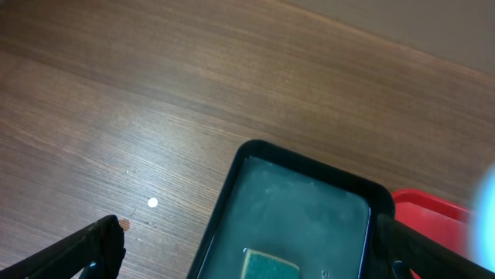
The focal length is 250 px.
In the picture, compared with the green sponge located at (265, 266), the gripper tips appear higher.
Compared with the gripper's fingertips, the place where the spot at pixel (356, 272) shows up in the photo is lower.
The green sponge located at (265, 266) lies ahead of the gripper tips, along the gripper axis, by 4 in.
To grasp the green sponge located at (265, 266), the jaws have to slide right.
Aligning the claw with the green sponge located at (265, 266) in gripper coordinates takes 1 in to the right and 6 in down.
